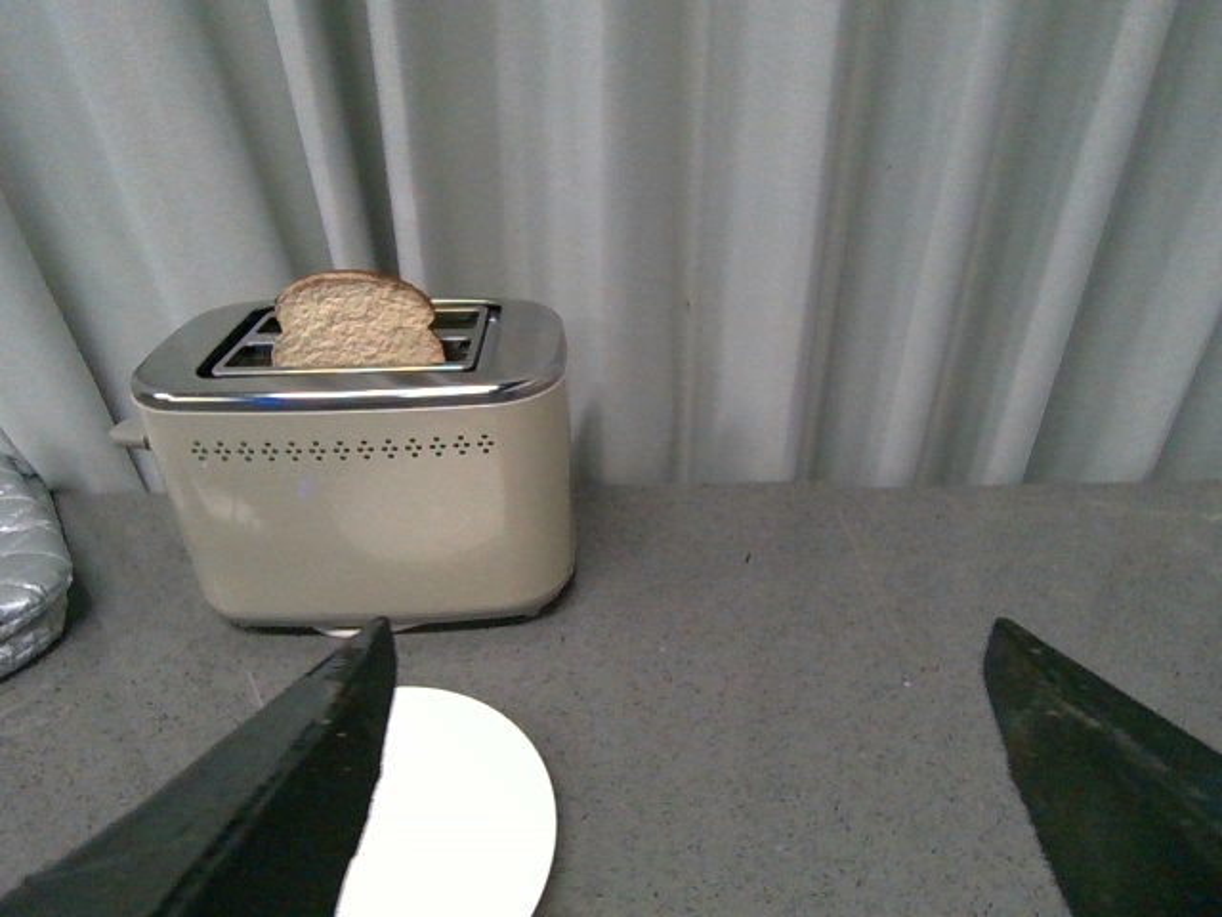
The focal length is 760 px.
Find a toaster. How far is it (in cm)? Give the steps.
Position in the image: (365, 488)
Opposite edges: (161, 472), (569, 453)
Span in pixels = √((569 − 161)² + (472 − 453)²) = 408 px
Physical span ≈ 23.9 cm
Depth = focal length × physical span ÷ span in pixels = 760 × 23.9 ÷ 408 = 44.5 cm
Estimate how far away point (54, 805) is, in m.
0.40
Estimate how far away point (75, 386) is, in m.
0.61
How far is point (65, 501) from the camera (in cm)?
65.3
